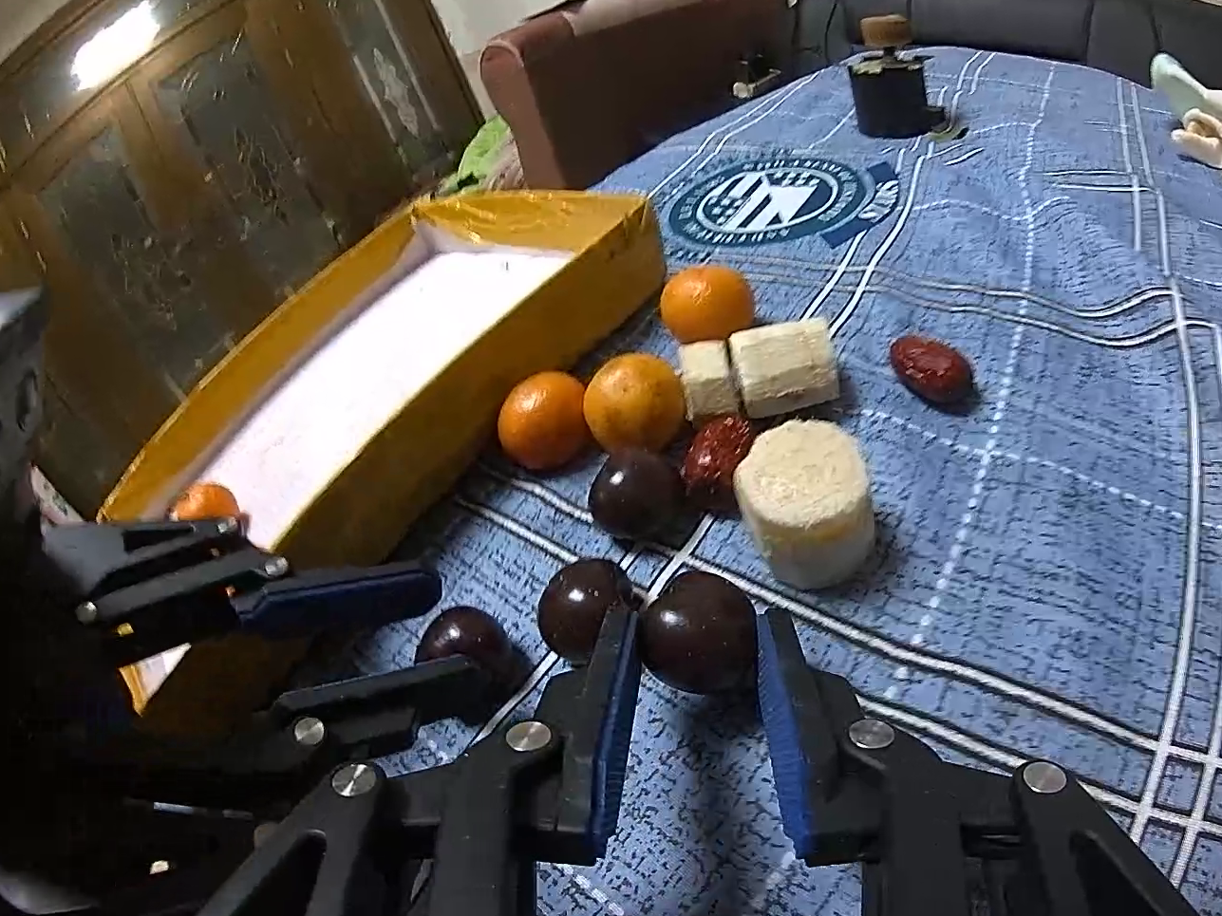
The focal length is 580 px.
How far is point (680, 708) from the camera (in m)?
0.133
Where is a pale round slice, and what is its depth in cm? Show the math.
Position in the image: (801, 483)
Opposite edges: (782, 425), (835, 583)
Apparent size = √((835 - 782)² + (583 - 425)²) = 167 px
Physical size ≈ 4.1 cm
Distance from the camera = focal length × physical size / apparent size = 580 × 4.1 / 167 = 14.2 cm
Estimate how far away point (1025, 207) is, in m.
0.229
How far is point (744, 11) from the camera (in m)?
1.231
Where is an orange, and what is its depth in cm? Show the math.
Position in the image: (706, 303)
Opposite edges: (660, 308), (753, 298)
Apparent size = √((753 - 660)² + (308 - 298)²) = 94 px
Physical size ≈ 3.5 cm
Distance from the camera = focal length × physical size / apparent size = 580 × 3.5 / 94 = 21.6 cm
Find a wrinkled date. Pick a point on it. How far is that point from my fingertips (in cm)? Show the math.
Where the fingertips would meet: at (696, 635), depth ≈ 12.9 cm
Wrinkled date: at (723, 440), depth ≈ 16.7 cm
Forward = object depth - fingertip depth = 16.7 - 12.9 = 3.8 cm
Right of the fingertips ≈ 0.8 cm
Down from the fingertips ≈ -4.6 cm
Distance = √(forward² + right² + down²) = √(3.8² + 0.8² + (-4.6)²) = 6.0 cm
